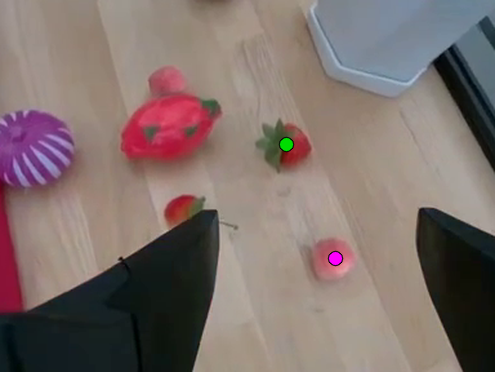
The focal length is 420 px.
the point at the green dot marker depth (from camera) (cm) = 33
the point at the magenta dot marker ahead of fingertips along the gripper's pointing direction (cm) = 16
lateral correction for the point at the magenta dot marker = right
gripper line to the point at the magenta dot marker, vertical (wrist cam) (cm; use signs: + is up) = -12
